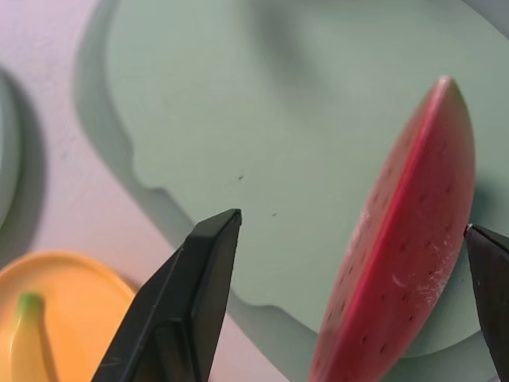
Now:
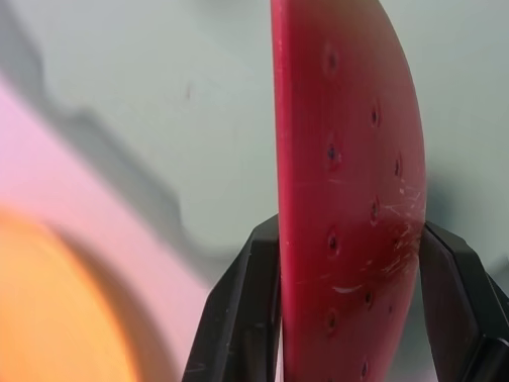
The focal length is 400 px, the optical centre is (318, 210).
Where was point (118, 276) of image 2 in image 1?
hidden
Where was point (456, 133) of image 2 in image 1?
hidden
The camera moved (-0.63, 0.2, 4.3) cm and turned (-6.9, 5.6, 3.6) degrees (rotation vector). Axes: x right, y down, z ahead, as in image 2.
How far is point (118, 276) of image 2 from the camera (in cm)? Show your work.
Match in image 1: hidden, so can't triangulate
Depth by eye ≈ 20.2 cm
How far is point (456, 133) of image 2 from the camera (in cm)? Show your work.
Match in image 1: hidden, so can't triangulate
Depth by eye ≈ 14.9 cm
